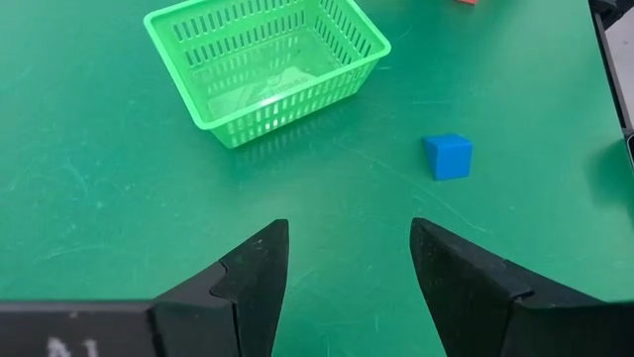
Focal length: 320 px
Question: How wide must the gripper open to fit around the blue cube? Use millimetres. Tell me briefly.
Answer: It measures about 32 mm.

